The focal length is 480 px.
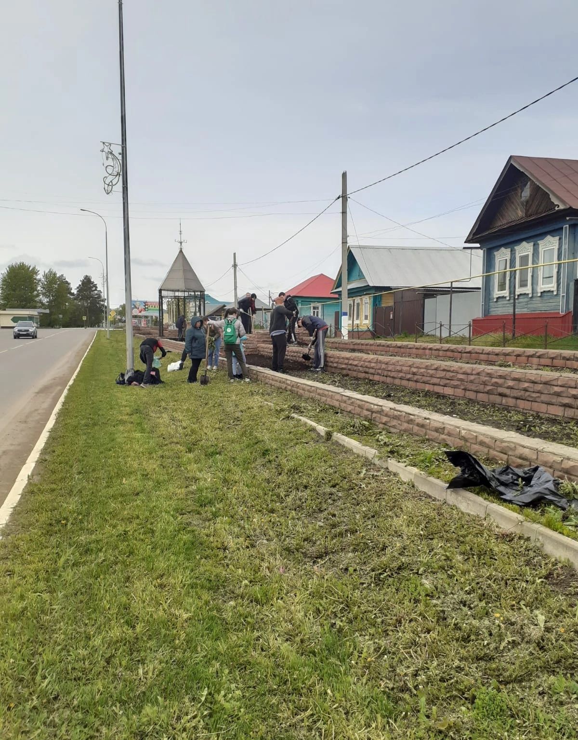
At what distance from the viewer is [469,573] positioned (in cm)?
273

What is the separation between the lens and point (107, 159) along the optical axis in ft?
40.2

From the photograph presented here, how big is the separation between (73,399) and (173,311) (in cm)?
4390

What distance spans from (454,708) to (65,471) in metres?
4.32

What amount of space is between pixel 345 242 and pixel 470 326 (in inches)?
225

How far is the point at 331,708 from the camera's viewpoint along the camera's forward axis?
203 centimetres

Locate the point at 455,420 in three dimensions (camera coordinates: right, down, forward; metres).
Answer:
(1.68, 0.51, 4.83)

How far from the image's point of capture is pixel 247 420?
21.7 feet

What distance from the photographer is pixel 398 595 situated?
269 cm

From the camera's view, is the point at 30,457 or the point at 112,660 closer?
the point at 112,660

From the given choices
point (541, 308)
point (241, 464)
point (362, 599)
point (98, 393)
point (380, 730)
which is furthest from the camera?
point (541, 308)

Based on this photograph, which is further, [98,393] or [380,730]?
[98,393]

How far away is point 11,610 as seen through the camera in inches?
105

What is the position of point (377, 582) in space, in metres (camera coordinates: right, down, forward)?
(0.53, 1.26, 2.86)

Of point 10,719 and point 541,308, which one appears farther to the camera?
point 541,308

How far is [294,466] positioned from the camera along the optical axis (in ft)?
15.3

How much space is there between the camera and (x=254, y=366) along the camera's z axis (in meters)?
11.4

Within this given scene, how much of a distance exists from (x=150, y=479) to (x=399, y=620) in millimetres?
2960

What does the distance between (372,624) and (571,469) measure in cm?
183

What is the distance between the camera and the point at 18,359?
1988 cm

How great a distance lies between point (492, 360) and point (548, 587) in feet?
20.2

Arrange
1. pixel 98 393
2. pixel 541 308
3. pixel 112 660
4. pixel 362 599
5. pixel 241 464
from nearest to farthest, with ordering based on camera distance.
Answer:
pixel 112 660 < pixel 362 599 < pixel 241 464 < pixel 98 393 < pixel 541 308

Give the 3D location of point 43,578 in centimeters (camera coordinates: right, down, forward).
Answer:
(-154, 130, 300)
